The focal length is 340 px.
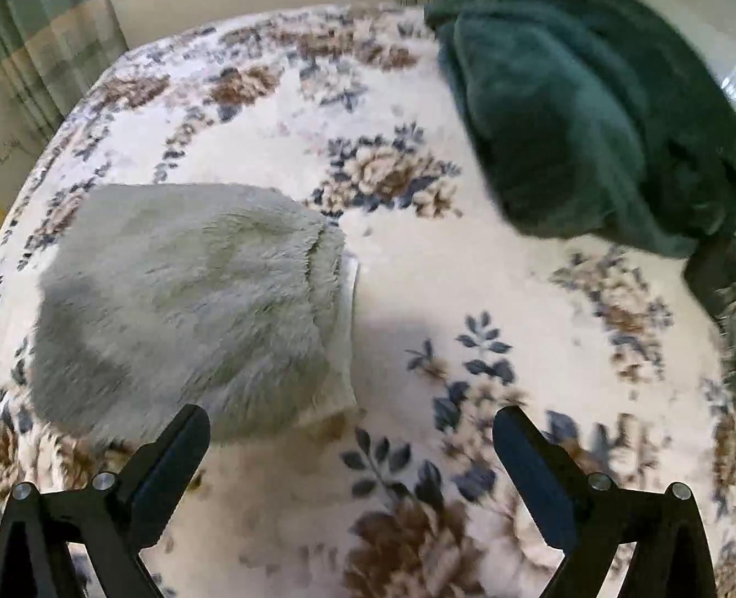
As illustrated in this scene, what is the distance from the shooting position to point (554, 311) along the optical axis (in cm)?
42.7

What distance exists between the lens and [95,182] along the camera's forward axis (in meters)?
0.52

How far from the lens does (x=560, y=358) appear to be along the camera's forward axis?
1.298ft

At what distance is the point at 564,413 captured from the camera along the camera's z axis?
36.1 cm

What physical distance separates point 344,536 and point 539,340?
0.34m

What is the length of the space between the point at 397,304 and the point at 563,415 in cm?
25.9

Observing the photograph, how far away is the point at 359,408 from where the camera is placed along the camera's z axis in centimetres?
36.7

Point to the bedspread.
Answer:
(463, 278)

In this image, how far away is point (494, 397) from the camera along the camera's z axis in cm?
37.5

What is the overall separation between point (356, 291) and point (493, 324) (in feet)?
0.60

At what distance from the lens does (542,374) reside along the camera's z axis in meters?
0.39

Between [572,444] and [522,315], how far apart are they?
0.18 m

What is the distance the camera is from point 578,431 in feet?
1.14

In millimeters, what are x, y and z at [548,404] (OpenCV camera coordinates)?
(226, 128, 368)

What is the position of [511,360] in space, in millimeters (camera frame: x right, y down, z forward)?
(180, 75, 396)
